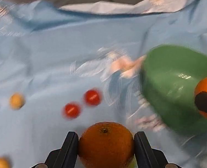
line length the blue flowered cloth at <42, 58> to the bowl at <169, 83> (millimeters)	301
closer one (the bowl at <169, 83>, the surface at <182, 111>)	surface at <182, 111>
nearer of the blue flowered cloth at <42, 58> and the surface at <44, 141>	surface at <44, 141>
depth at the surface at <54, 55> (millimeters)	404
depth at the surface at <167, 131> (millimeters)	237
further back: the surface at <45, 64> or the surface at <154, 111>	surface at <45, 64>
